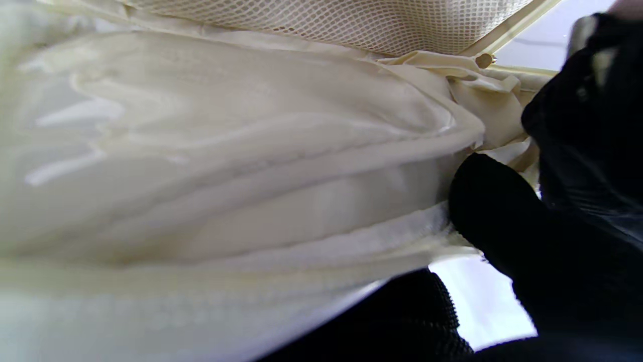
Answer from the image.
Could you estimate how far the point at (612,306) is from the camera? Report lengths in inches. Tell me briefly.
Somewhere near 2.0 inches.
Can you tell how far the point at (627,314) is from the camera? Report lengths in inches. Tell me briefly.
Estimated at 2.0 inches.
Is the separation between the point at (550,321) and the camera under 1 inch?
no
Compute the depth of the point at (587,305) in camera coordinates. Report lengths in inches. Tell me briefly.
Approximately 2.0 inches.
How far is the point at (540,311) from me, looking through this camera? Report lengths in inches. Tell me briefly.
2.2 inches or so.
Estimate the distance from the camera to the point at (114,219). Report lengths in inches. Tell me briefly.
2.5 inches, roughly.
